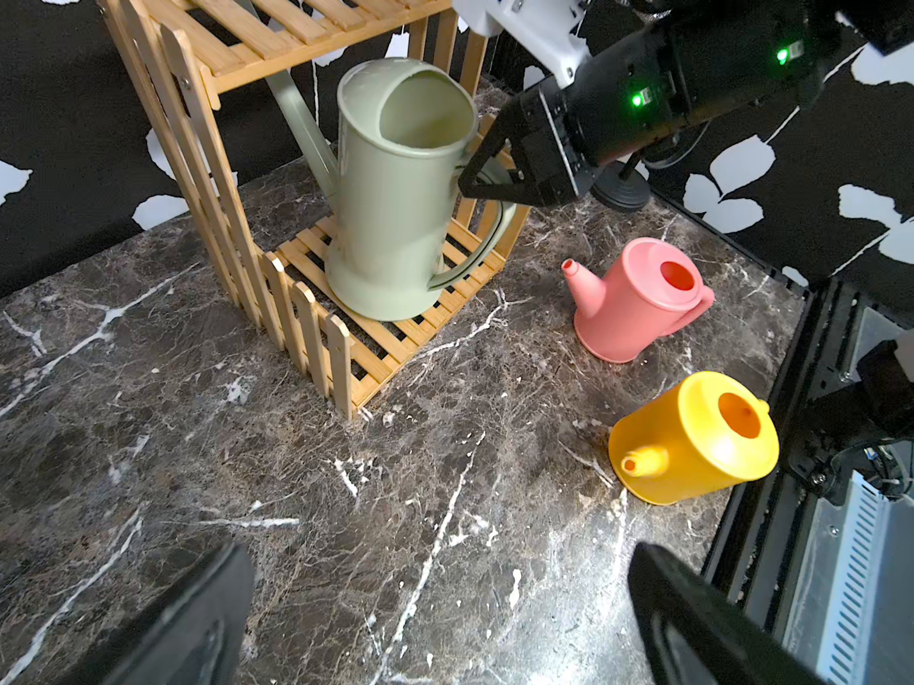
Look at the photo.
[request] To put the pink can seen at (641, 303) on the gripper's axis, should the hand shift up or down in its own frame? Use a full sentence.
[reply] For pointing at the pink can seen at (641, 303), the required vertical shift in the gripper frame is down.
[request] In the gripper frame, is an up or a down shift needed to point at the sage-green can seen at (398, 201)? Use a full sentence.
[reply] To aim directly at the sage-green can seen at (398, 201), the end effector must shift, in its own frame, up.
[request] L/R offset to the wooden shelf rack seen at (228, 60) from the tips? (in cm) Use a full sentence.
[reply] To line the gripper up with the wooden shelf rack seen at (228, 60), it needs to move 12 centimeters to the left.
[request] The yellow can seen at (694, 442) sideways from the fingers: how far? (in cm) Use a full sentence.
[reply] The off-center distance of the yellow can seen at (694, 442) from the gripper centerline is 22 centimeters to the right.
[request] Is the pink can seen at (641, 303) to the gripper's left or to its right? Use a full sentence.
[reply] In the photo, the pink can seen at (641, 303) is found to the right of the gripper.
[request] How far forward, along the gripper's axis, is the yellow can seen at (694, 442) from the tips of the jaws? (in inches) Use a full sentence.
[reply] The along-axis distance from the fingertips to the yellow can seen at (694, 442) works out to 8 inches.
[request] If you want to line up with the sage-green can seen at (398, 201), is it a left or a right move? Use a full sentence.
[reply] To reach the sage-green can seen at (398, 201), the hand has to go left.
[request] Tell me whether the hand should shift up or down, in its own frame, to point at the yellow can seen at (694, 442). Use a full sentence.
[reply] To aim directly at the yellow can seen at (694, 442), the end effector must shift, in its own frame, down.
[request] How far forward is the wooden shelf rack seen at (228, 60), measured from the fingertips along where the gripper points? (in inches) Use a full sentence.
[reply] The forward offset of the wooden shelf rack seen at (228, 60) from the gripper's fingertips along the approach axis is 8 inches.
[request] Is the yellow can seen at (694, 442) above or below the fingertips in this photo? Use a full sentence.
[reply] The yellow can seen at (694, 442) appears above the fingertips in the photo.
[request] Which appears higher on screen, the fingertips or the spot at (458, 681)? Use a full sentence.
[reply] In the image, the fingertips appear higher than the spot at (458, 681).
